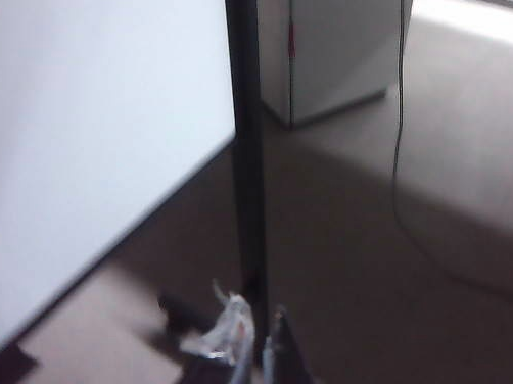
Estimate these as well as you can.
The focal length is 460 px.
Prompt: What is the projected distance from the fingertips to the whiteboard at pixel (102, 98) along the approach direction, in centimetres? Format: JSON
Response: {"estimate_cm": 28.0}

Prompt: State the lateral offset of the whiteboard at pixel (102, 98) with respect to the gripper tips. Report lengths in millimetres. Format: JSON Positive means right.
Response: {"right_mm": -157}

